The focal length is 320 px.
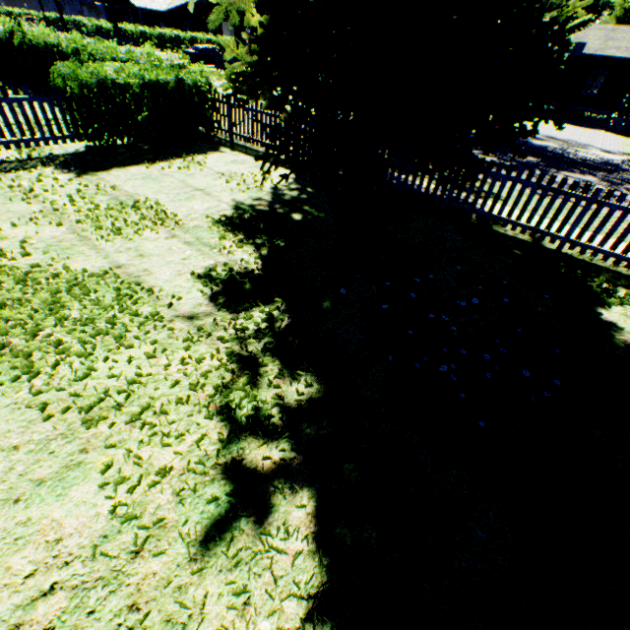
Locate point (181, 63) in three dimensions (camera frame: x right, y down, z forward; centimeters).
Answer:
(-398, -750, 939)

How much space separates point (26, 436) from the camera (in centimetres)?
264

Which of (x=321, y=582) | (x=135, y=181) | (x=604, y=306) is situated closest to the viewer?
(x=321, y=582)

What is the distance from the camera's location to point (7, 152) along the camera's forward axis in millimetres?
7723

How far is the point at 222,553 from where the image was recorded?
2180 millimetres

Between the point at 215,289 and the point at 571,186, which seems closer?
the point at 215,289

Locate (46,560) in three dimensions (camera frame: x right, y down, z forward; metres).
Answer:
(-1.75, 1.61, 2.06)

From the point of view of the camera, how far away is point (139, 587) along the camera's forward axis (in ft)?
6.58

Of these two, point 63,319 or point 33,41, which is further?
point 33,41

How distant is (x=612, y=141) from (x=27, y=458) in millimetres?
30911

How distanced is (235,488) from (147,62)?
40.5 feet

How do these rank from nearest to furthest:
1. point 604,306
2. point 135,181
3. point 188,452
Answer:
point 188,452, point 604,306, point 135,181

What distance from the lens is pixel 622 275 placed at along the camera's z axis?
19.4ft

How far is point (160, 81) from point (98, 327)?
8.38 meters

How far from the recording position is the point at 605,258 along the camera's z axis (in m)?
6.21

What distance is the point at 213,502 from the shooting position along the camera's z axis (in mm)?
2410

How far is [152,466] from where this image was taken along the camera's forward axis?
256 cm

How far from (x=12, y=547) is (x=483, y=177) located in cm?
865

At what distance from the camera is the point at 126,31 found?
39.9 metres

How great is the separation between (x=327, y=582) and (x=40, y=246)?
5.76m

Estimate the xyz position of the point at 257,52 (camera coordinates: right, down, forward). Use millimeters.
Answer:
(-841, -3832, 4602)

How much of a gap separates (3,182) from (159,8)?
62624mm

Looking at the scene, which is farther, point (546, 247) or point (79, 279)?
point (546, 247)
